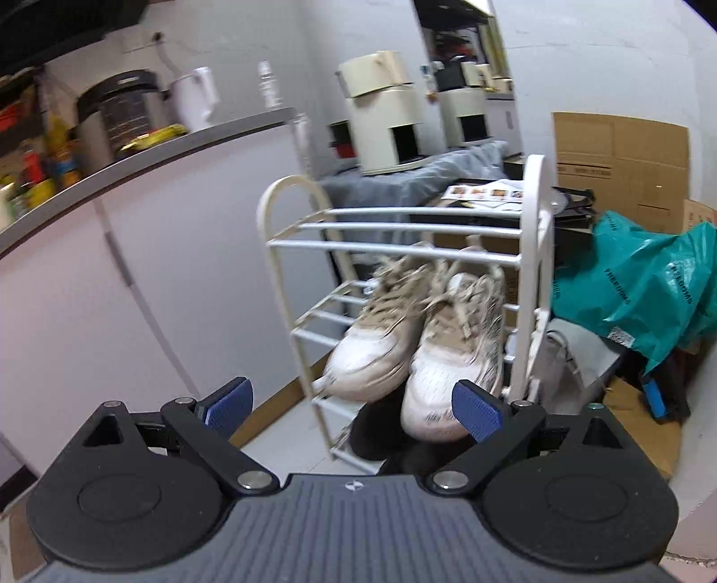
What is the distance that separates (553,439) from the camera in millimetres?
75

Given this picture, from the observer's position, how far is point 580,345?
2.074 feet

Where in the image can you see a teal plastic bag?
(645, 283)

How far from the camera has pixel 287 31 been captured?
1.056m

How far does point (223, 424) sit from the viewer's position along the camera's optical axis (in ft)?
0.335

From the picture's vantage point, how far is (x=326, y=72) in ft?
3.828

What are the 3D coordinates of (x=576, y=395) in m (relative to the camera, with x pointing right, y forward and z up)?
(0.462, 0.572, -0.190)

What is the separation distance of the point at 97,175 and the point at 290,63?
106.1 centimetres

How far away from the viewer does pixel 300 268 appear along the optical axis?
2.740 feet

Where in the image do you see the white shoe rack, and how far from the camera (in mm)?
(531, 287), 287 mm

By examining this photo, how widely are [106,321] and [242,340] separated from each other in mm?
330

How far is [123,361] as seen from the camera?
565mm

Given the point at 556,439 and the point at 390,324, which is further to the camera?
the point at 390,324

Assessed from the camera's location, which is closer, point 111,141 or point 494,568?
point 494,568

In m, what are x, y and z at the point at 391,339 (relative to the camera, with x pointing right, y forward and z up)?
(0.047, 0.430, -0.045)

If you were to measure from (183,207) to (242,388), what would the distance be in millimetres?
607

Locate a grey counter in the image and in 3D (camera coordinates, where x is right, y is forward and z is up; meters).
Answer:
[148,157], at (-0.399, 0.506, 0.284)

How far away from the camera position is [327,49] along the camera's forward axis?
1094 mm

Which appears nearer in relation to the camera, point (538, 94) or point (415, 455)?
point (415, 455)

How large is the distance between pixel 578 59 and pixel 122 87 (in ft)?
3.768

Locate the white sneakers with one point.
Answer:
(417, 341)

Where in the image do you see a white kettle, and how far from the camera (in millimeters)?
[197, 99], 746 millimeters
